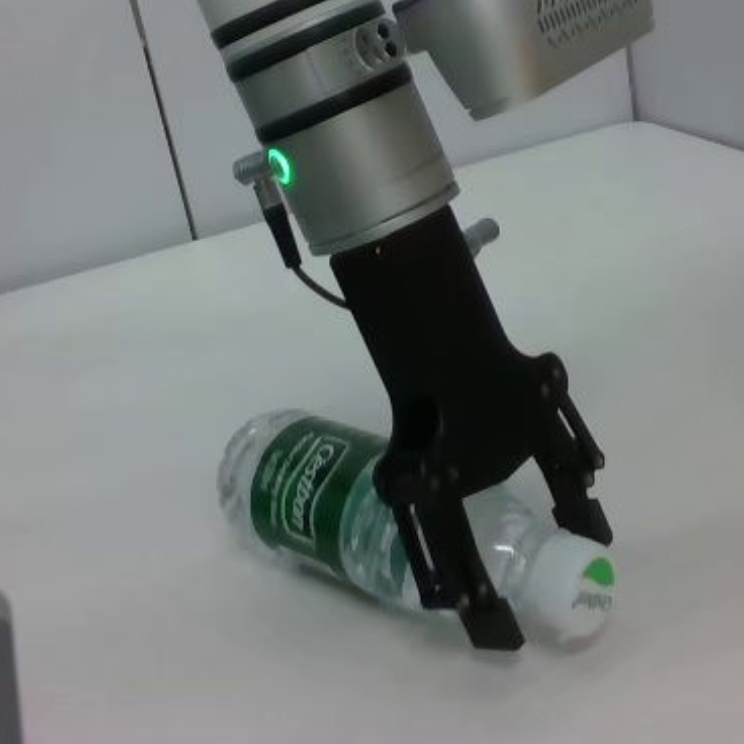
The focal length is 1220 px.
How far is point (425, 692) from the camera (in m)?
0.431
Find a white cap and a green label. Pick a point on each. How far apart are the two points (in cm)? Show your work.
White cap: pixel (573, 573), depth ~ 41.2 cm
Green label: pixel (318, 459), depth ~ 47.7 cm
Gap across the image ~ 9.3 cm
Depth gap = 47.7 - 41.2 = 6.5 cm
Total distance = sqrt(gap across the image**2 + depth gap**2) = sqrt(9.3**2 + 6.5**2) = 11.3 cm
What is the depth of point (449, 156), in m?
1.040
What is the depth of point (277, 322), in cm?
78.1
